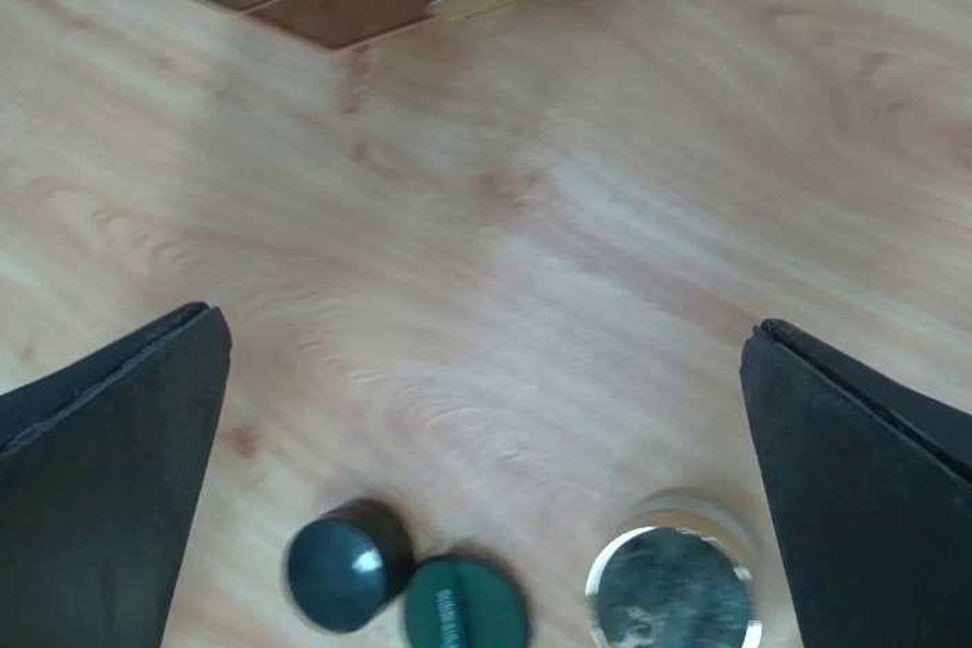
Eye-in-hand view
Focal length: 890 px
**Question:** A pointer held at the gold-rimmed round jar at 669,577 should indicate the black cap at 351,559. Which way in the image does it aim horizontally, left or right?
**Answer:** left

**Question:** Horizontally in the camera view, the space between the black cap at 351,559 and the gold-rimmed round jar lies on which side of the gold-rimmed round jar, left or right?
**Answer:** left

